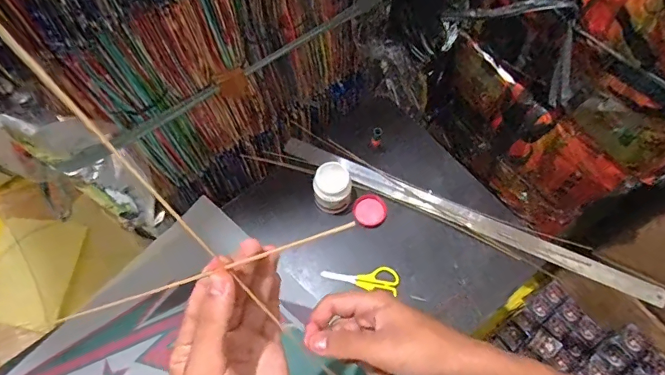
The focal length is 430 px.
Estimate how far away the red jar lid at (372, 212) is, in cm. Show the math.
Endpoints: (352, 211), (387, 211)
True size ≈ 5.8 cm
Apparent size = 387 - 352 = 35 px
Distance = focal length × true size / apparent size = 430 × 5.8 / 35 = 71.3 cm
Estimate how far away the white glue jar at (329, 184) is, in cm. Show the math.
Endpoints: (332, 161), (332, 214)
True size ≈ 8.2 cm
Apparent size = 214 - 161 = 53 px
Distance = focal length × true size / apparent size = 430 × 8.2 / 53 = 66.5 cm
